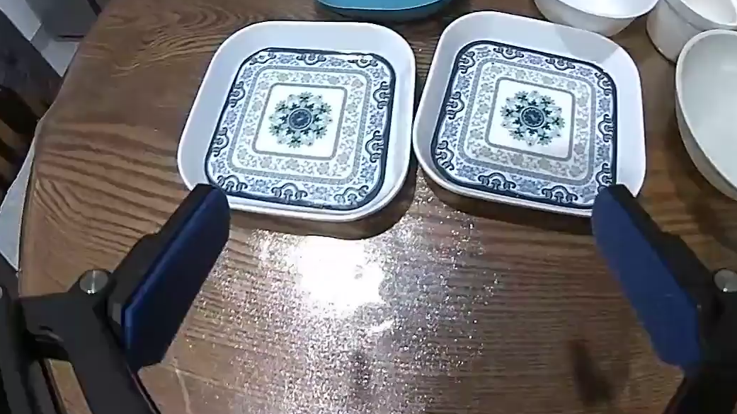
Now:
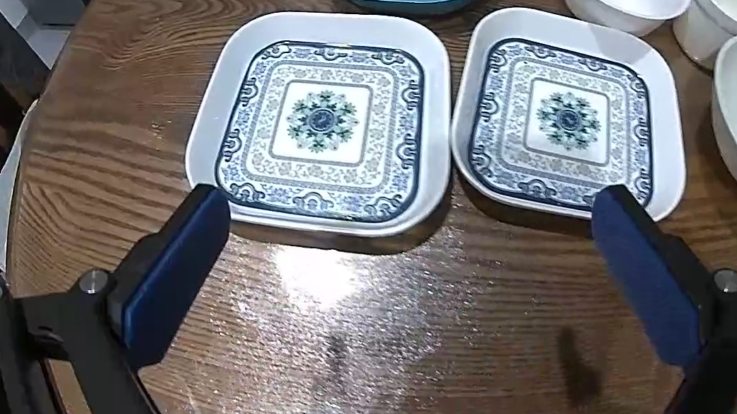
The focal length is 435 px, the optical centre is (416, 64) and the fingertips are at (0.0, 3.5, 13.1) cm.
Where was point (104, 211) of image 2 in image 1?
[108, 202]
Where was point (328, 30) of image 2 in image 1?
[308, 37]
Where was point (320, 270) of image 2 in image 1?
[293, 253]
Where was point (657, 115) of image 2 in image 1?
[623, 112]
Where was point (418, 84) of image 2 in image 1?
[388, 85]
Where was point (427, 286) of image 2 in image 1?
[389, 270]
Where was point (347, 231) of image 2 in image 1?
[317, 217]
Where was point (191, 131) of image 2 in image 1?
[183, 130]
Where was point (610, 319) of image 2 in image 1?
[572, 308]
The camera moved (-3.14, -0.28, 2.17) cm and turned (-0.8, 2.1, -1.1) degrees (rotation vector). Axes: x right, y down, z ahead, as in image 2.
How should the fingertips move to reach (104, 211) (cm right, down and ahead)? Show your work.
Same point in image 1: (108, 202)
Lens distortion: too large to triangulate
Depth by eye ≈ 20.8 cm
Right of the camera ≈ -19.5 cm
Down from the camera ≈ 9.2 cm
From the fingertips = (right, down, depth) - fingertips = (-19.5, 9.2, 20.8) - (0.0, 3.5, 13.1) = (-19.5, 5.7, 7.7) cm
If I closed now, would that point be between the fingertips? no
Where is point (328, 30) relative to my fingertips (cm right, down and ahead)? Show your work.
Same point in image 1: (308, 37)
Lens distortion: small
Corrected for the turn = (308, 37) rotated by (0.8, -2.1, 1.1) degrees = (291, 28)
Disparity in x = 291 - 328 = -37 px
Pixels from centre = 291 - 416 = -125 px
Depth = (focal length · move right - pixels from centre · move ahead) / disparity = (435 · (-3.14) - (-125) · 2.17) / (-37) = (-1365.9 - (-271.25)) / (-37) = -1094.65 / (-37) = 29.6 cm
Right of the camera ≈ -6.2 cm
Down from the camera ≈ -2.4 cm
From the fingertips = (right, down, depth) - fingertips = (-6.2, -2.4, 29.6) - (0.0, 3.5, 13.1) = (-6.2, -5.9, 16.5) cm
If I closed now, would that point be between the fingertips? no
